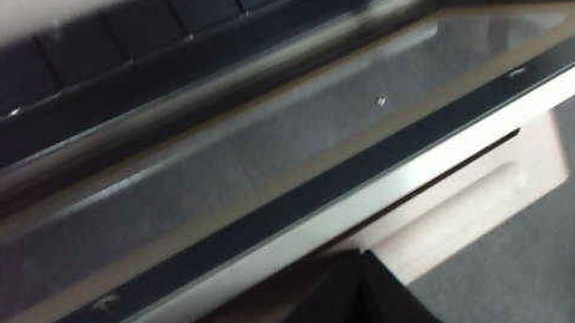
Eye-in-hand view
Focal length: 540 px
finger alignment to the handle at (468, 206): 0.031m to the right; 0.002m up.
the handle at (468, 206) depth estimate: 0.159m.
